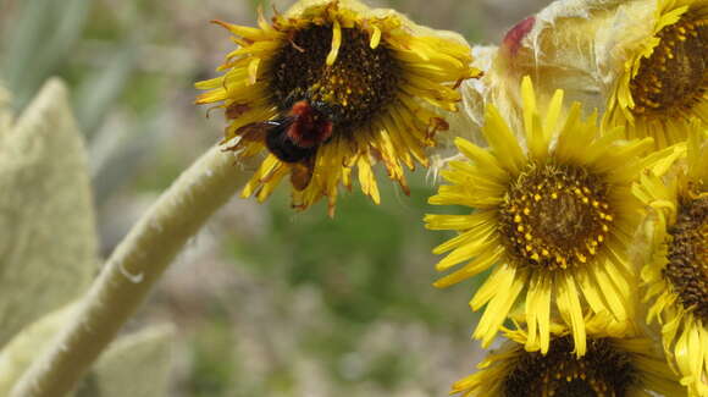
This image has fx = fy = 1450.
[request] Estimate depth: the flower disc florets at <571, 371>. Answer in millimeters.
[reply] 246 millimeters
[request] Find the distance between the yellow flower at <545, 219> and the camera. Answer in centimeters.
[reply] 24.7 centimeters
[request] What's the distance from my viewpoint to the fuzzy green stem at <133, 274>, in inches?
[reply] 10.0 inches
